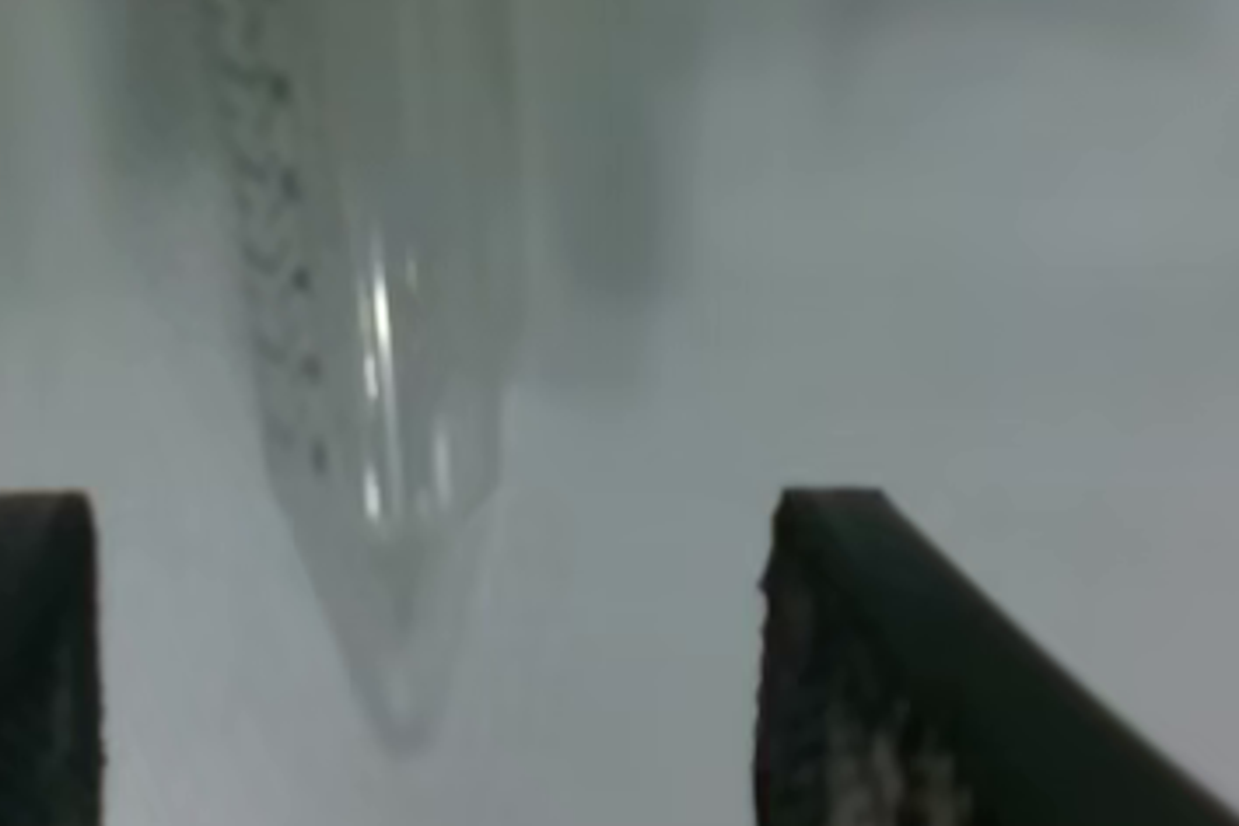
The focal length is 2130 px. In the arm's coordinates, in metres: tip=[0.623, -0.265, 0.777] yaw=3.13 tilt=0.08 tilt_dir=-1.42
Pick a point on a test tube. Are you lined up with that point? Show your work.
Test tube: pixel (351, 29)
Where the gripper would land: (382, 360)
Gap right in the image ≈ -0.002 m
Gap up in the image ≈ 0.025 m
Image right, in the arm's axes = (cos(yaw), sin(yaw)) = (cos(3.13), sin(3.13)) = (-1.000, 0.012)
Image up, in the arm's axes = (-sin(yaw), cos(yaw)) = (-0.012, -1.000)
Move = gap right × image right + gap up × image up = -0.002 × (-1.000, 0.012) + 0.025 × (-0.012, -1.000) = (0.002, -0.025) m
New position = tip + move = (0.623, -0.265) + (0.002, -0.025) = (0.625, -0.290) m
Length of the move = √(0.002² + (-0.025)²) = 0.025 m
Lined up (within 0.02 m)? 0.025 ≥ 0.02, so no
